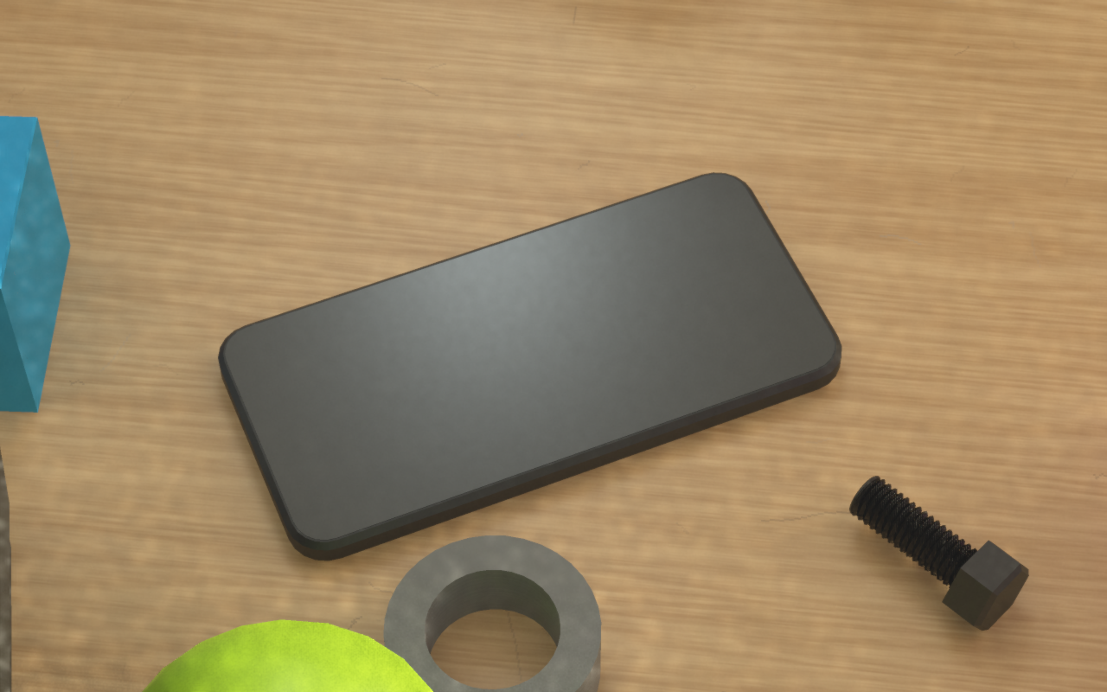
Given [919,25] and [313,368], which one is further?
[919,25]

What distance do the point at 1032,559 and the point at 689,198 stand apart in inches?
5.34

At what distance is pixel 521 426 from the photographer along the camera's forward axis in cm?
65.3

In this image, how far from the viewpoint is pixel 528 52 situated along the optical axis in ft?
2.418

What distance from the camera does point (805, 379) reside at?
662mm

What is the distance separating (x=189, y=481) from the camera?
654mm

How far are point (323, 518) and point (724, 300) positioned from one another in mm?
121

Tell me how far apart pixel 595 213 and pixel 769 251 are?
4.8 cm

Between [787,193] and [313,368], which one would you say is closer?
[313,368]

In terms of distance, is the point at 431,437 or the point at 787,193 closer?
the point at 431,437

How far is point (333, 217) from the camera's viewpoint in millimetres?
703

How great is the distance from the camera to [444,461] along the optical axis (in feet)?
2.123

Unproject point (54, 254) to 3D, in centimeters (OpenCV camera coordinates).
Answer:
(-13.1, -2.4, 67.8)

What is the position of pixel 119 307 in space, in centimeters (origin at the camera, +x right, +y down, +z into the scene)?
(-11.5, -1.0, 68.5)

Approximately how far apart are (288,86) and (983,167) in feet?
0.642

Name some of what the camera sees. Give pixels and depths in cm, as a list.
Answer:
- bolt [943, 554]: 62.5 cm

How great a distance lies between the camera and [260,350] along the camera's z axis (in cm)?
66.7

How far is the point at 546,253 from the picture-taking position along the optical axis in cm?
68.5
